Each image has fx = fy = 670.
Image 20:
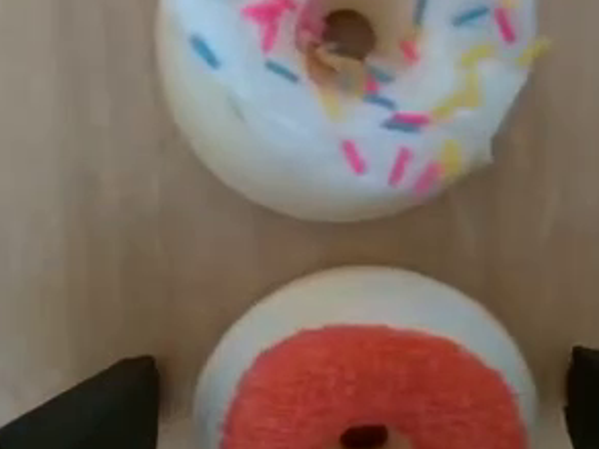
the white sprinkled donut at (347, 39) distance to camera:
9.1 cm
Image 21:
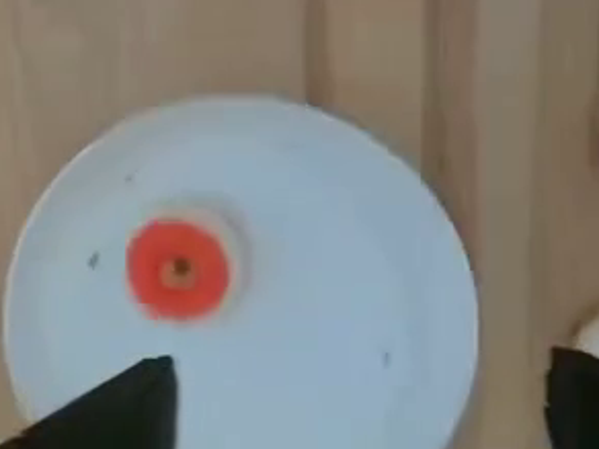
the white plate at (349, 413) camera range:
29.4 cm
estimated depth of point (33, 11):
27.4 cm
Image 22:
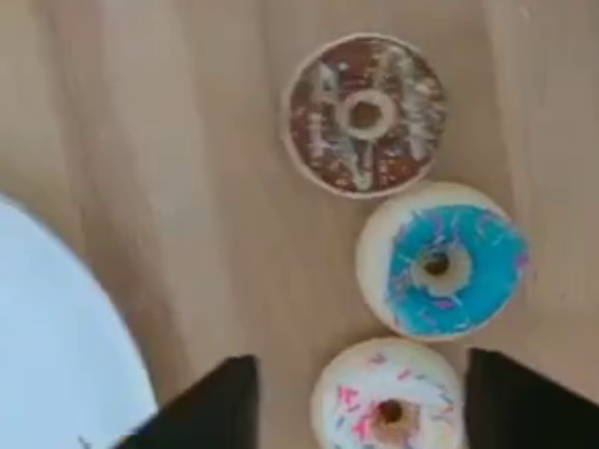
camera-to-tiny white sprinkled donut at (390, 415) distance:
21.7 cm
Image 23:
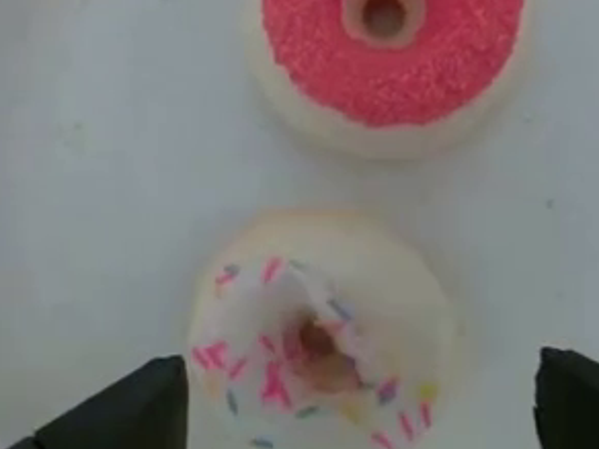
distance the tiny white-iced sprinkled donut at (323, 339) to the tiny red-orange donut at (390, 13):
5.8 cm
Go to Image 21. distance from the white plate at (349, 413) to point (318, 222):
8.7 cm
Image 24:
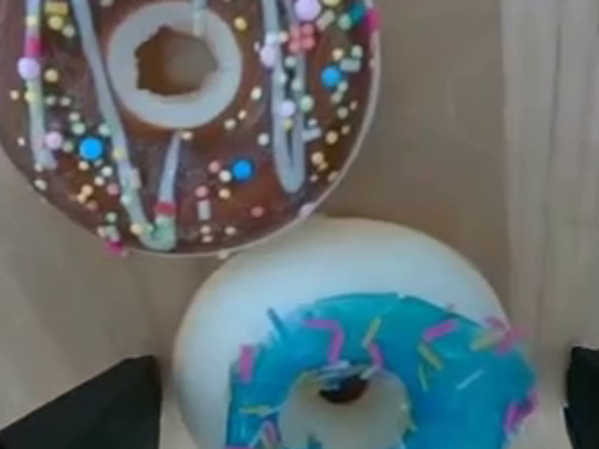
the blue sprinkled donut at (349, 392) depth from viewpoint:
9.9 cm
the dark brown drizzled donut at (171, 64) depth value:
8.4 cm
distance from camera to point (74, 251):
10.4 cm
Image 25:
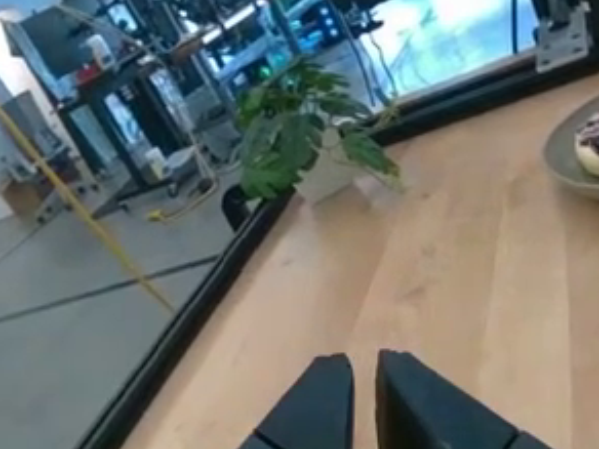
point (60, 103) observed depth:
397.6 cm
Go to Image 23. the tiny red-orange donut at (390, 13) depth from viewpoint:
11.2 cm
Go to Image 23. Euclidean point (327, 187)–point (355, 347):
3.1 cm
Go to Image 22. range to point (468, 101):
21.6 cm
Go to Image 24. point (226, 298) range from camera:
9.2 cm
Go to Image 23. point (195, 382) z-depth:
12.6 cm
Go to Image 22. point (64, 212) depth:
22.4 cm
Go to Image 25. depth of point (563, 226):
43.6 cm
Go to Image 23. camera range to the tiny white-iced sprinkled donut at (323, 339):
12.1 cm
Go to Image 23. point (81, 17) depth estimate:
12.3 cm
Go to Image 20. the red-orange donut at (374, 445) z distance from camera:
9.6 cm
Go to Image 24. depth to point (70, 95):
7.9 cm
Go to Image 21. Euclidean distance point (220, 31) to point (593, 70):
15.4 cm
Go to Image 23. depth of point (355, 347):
12.0 cm
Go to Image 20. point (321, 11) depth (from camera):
8.7 cm
